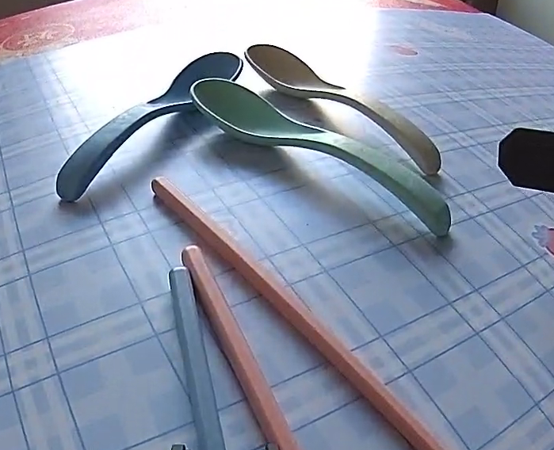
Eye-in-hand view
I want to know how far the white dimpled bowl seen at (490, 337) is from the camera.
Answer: I'd need a view that shows the white dimpled bowl, and this one doesn't.
Can you see the table?
Answer: yes
